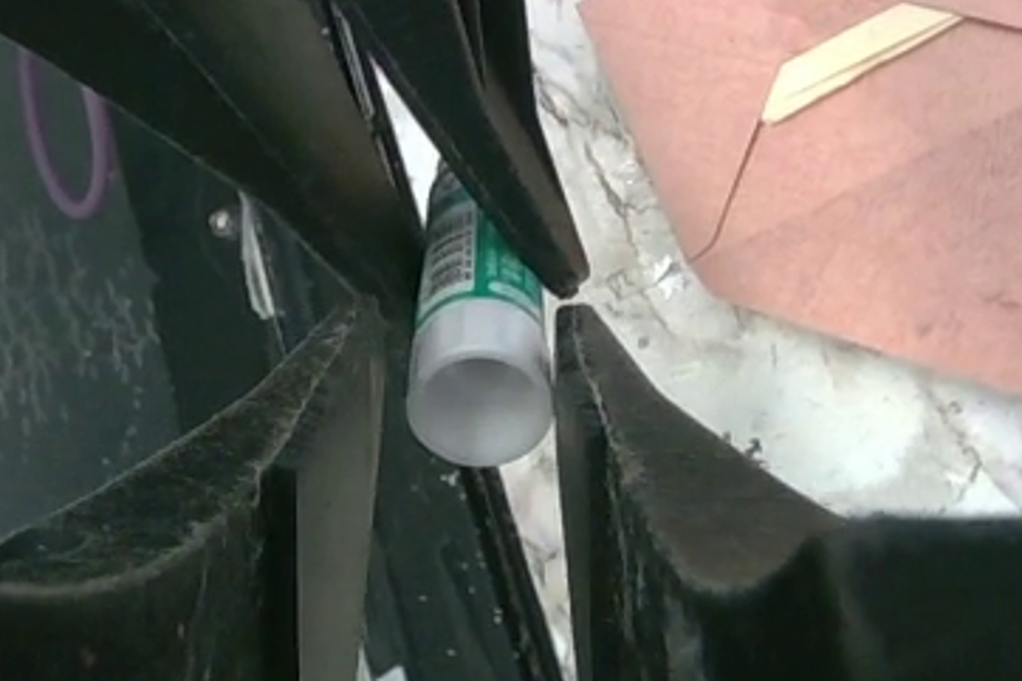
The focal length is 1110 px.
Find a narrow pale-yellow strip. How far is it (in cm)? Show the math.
Position in the image: (899, 32)
Edges: (766, 101), (932, 10)
Size in pixels = √((932 - 766)² + (101 - 10)²) = 189 px
True size ≈ 6.3 cm
Depth = focal length · true size / size in pixels = 1110 · 6.3 / 189 = 37.0 cm
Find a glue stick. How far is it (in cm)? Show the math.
Position in the image: (478, 402)
Edges: (416, 317), (543, 317)
Size in pixels = 543 - 416 = 127 px
True size ≈ 1.8 cm
Depth = focal length · true size / size in pixels = 1110 · 1.8 / 127 = 15.7 cm
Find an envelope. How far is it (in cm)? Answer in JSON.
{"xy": [916, 204], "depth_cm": 36.2}
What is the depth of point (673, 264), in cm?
40.1
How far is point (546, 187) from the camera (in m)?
0.169
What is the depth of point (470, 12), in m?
0.159
